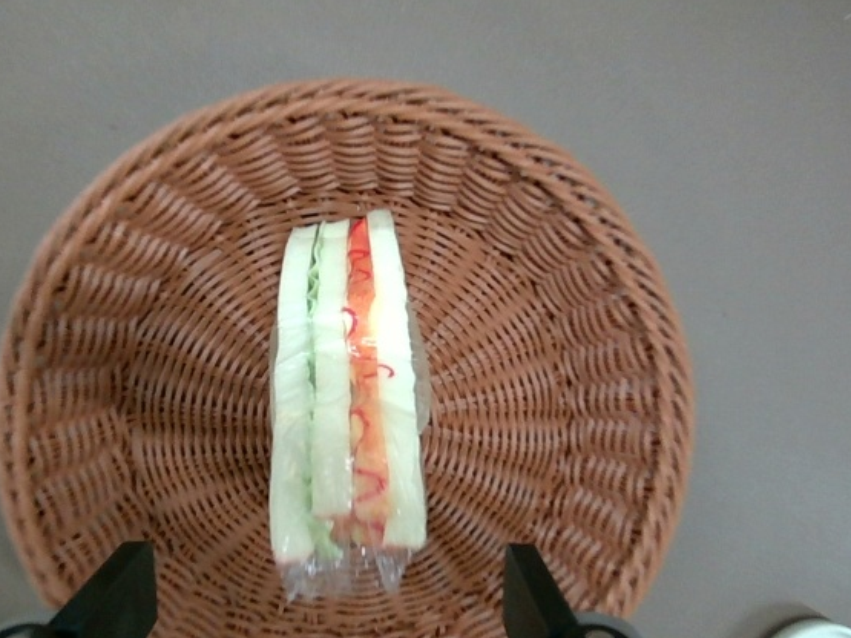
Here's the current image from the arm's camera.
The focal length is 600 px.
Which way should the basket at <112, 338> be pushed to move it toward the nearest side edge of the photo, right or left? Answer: Left.
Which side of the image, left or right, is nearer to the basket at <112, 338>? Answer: Left.
